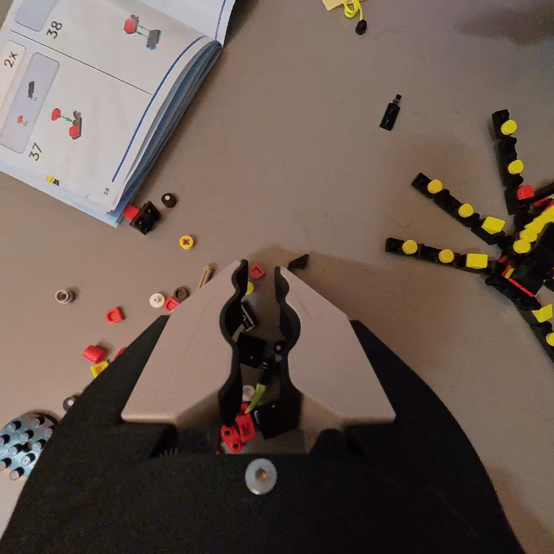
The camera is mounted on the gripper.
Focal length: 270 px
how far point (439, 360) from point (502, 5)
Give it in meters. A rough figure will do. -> around 0.26 meters
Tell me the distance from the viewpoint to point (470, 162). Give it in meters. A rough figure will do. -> around 0.19 meters
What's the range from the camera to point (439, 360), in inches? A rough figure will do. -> around 6 inches
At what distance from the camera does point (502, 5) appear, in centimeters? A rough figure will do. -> around 21 centimeters
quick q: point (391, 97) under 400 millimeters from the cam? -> yes
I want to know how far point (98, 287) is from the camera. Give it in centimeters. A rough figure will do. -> around 15 centimeters
